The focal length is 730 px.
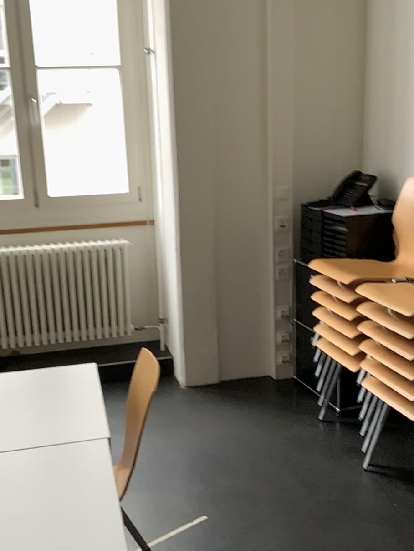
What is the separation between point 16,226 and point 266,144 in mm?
1551

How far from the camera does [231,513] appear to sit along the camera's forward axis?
289 cm

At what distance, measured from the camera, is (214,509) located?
2916mm

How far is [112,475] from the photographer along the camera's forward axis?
1.86 meters

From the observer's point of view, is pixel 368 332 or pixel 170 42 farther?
pixel 170 42

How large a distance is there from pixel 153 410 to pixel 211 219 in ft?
3.58

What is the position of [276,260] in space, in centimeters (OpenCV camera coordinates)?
(40, -8, 418)

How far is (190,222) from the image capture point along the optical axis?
13.0 feet

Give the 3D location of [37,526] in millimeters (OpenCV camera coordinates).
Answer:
(-365, 540, 1553)

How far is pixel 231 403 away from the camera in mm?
3987

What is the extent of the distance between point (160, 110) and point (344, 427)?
203 centimetres

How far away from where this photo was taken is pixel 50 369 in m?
2.41

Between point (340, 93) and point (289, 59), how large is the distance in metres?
0.36

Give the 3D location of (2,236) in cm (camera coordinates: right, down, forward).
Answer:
(-122, -23, 433)

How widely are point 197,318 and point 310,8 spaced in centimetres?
180

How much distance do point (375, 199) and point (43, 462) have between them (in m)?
2.48

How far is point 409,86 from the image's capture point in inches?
143

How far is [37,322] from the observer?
14.3 ft

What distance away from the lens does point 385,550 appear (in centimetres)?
262
